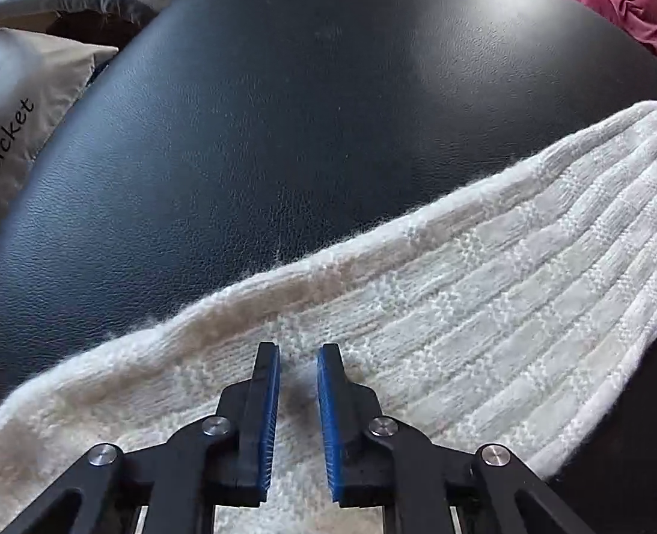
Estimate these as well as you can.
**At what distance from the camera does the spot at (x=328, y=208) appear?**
6.2 inches

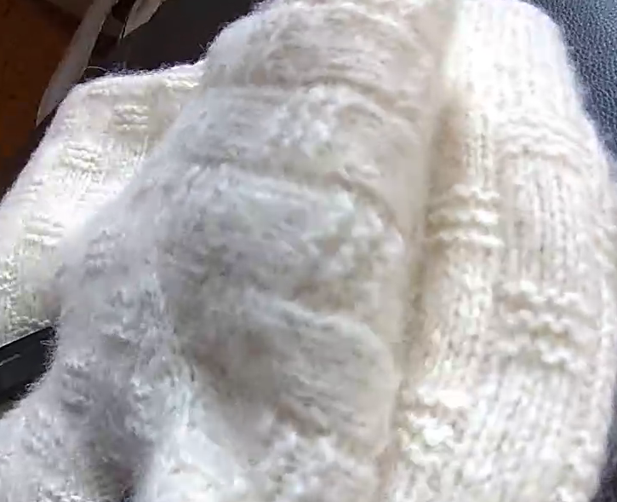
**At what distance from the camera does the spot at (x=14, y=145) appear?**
50.1 inches

